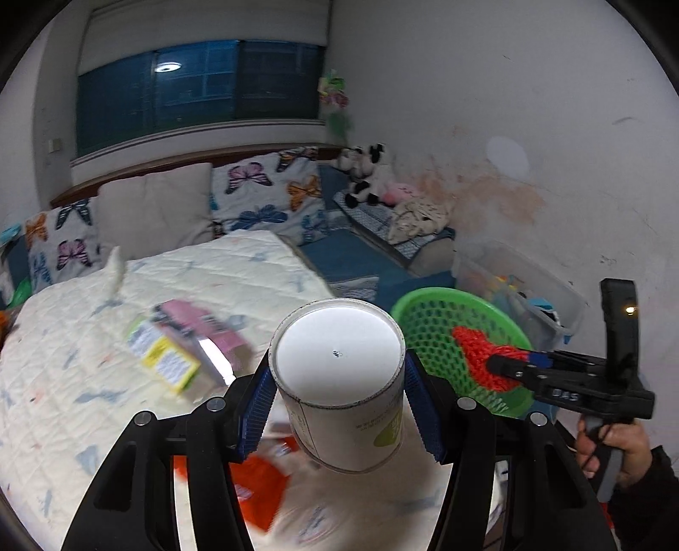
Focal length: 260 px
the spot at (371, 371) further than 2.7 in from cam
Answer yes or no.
Yes.
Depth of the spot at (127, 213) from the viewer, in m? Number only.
0.817
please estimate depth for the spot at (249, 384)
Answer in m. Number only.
0.087
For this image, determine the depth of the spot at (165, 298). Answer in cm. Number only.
37.6
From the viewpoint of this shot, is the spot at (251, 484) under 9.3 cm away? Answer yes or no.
No.
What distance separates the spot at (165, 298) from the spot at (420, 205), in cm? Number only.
104.0
